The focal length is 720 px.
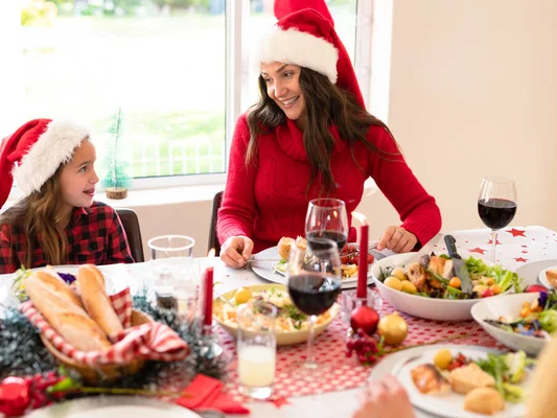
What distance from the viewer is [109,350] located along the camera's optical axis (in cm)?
108

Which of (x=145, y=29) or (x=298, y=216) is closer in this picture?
(x=298, y=216)

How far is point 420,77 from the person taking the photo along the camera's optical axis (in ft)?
10.7

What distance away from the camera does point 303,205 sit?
222 cm

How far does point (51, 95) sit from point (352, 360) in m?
2.16

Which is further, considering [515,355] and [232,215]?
[232,215]

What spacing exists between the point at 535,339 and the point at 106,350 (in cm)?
70

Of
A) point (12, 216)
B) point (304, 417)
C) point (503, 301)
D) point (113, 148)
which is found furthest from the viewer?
point (113, 148)

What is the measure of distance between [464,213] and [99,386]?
2728 millimetres

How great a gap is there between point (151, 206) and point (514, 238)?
1.51 metres

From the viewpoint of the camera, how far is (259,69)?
228 cm

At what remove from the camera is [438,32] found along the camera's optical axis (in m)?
3.23

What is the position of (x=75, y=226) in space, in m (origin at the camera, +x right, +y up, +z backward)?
(-0.61, -0.05, -2.14)

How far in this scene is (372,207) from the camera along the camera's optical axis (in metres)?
3.34

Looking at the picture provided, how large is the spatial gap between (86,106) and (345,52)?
4.20 ft

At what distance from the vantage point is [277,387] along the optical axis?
3.85ft

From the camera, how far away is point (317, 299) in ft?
3.86

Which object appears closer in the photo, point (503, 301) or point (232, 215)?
point (503, 301)

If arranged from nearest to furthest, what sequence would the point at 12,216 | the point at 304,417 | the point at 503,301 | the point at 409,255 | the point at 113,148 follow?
the point at 304,417, the point at 503,301, the point at 409,255, the point at 12,216, the point at 113,148

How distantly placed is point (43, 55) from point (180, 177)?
78cm

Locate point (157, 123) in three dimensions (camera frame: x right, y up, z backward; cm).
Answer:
(-54, 38, -321)

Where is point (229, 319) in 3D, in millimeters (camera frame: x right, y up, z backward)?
(-92, -206, -1335)

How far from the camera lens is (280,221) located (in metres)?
2.24
